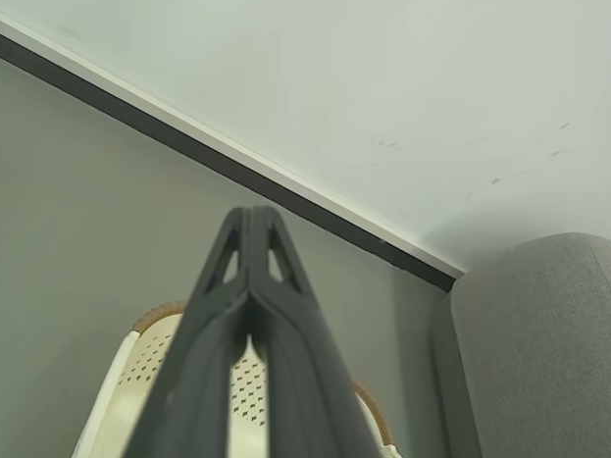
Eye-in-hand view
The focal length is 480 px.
Depth-wise, pixel x=517, y=434 or pixel x=469, y=182: which comes first? Answer in a sentence.
Of pixel x=517, y=434 and pixel x=469, y=182, the camera is closer to pixel x=517, y=434.
how far pixel x=441, y=97 from pixel x=517, y=434
Report lengths in centimeters. Answer in a sentence.
Taking depth into account, pixel x=441, y=97 and pixel x=517, y=434 are 44.0 cm apart.
Need depth of pixel x=441, y=97 from the camera. Report lengths in centimeters. Answer in a sentence.
In camera coordinates, pixel x=441, y=97 has a depth of 67.7 cm.
Give me the depth of pixel x=85, y=311. Report lengths in centimeters. Answer in a sentence.
Looking through the camera, pixel x=85, y=311 is about 51.9 cm away.
